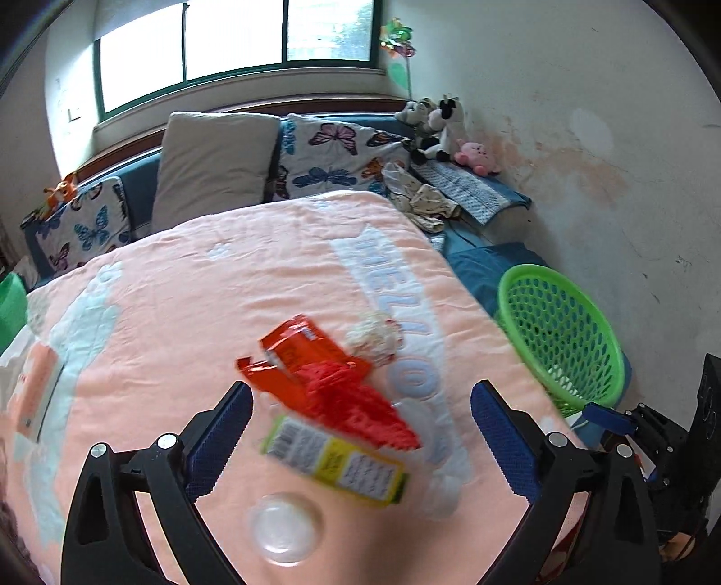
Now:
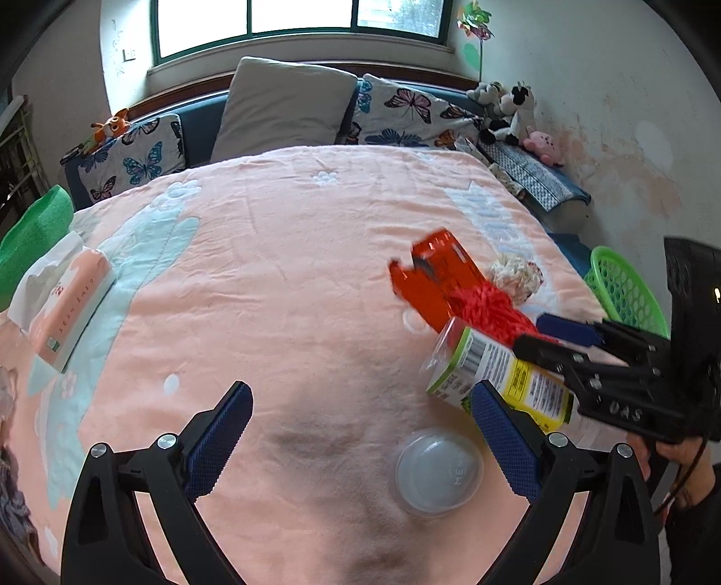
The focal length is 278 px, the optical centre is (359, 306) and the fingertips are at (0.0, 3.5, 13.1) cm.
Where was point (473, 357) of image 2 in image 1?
[283, 442]
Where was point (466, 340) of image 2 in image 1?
[277, 428]
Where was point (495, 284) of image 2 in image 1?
[347, 352]
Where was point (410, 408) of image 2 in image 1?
[262, 476]
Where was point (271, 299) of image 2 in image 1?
[164, 383]
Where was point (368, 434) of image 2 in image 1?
[230, 496]
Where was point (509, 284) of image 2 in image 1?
[362, 349]
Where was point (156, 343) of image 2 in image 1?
[95, 420]
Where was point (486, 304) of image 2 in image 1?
[317, 386]
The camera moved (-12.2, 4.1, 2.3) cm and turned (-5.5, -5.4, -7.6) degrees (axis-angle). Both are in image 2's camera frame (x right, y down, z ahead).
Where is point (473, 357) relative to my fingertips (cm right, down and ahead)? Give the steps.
Same point in image 1: (283, 442)
Lens distortion: too large to triangulate
Estimated depth ≈ 16.8 cm
Right of the camera ≈ 7.4 cm
Down from the camera ≈ 3.3 cm
Offset = (right, down, depth) - fingertips = (7.4, 3.3, 16.8) - (0.0, 3.5, 13.1) = (7.4, -0.2, 3.7) cm
Between the fingers? no
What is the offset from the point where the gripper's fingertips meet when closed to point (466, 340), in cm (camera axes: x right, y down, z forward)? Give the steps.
Same point in image 1: (277, 428)
Lens distortion: too large to triangulate
Estimated depth ≈ 17.5 cm
Right of the camera ≈ 7.1 cm
Down from the camera ≈ 2.2 cm
Offset = (right, down, depth) - fingertips = (7.1, 2.2, 17.5) - (0.0, 3.5, 13.1) = (7.1, -1.3, 4.4) cm
Between the fingers? no
